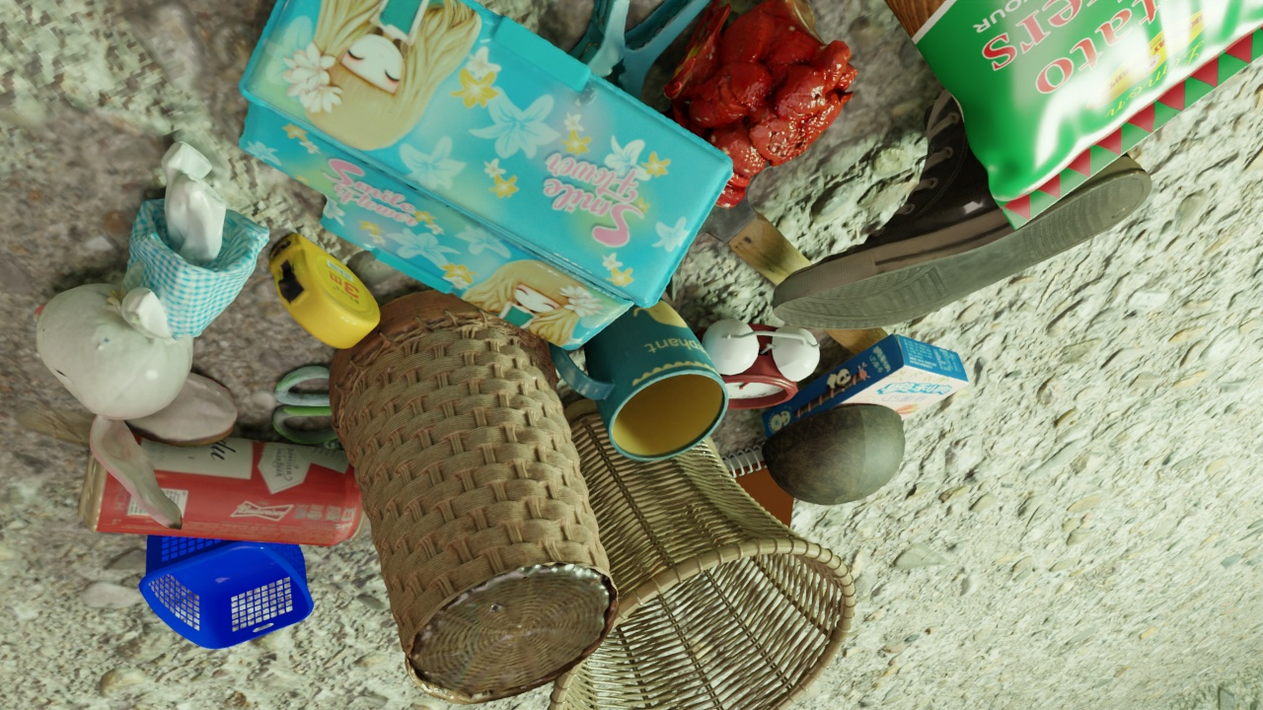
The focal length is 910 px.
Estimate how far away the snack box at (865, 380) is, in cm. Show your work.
Edge pixels: (766, 437), (957, 354)
Physical size ≈ 17.6 cm
Size in the image = √((957 - 766)² + (437 - 354)²) = 208 px
Depth = focal length × physical size / size in the image = 910 × 17.6 / 208 = 77.0 cm
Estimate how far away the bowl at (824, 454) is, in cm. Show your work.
Edge pixels: (768, 472), (903, 429)
Physical size ≈ 11.9 cm
Size in the image = √((903 - 768)² + (472 - 429)²) = 142 px
Depth = focal length × physical size / size in the image = 910 × 11.9 / 142 = 76.3 cm
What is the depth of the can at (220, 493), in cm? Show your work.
Edge pixels: (85, 480), (361, 496)
Physical size ≈ 18.1 cm
Size in the image = √((361 - 85)² + (496 - 480)²) = 276 px
Depth = focal length × physical size / size in the image = 910 × 18.1 / 276 = 59.7 cm
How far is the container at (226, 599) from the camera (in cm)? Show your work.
Edge pixels: (139, 588), (312, 599)
Physical size ≈ 12.7 cm
Size in the image = √((312 - 139)² + (599 - 588)²) = 173 px
Depth = focal length × physical size / size in the image = 910 × 12.7 / 173 = 66.8 cm
